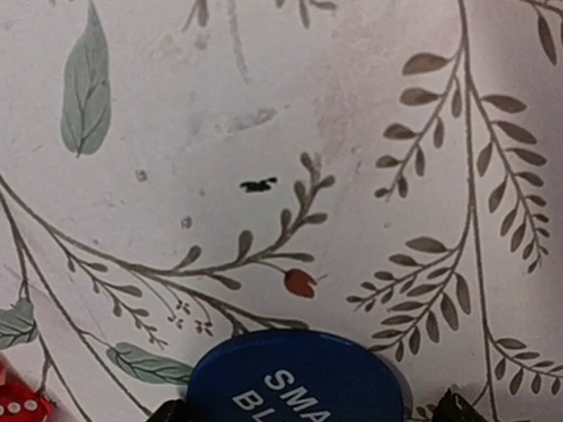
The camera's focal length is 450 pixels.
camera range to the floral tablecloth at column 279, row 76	6.7 centimeters
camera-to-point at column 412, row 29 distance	6.2 centimeters
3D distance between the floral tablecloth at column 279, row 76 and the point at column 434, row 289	4.8 centimeters
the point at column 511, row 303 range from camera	8.0 centimeters
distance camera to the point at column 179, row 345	9.1 centimeters
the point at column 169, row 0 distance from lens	6.4 centimeters
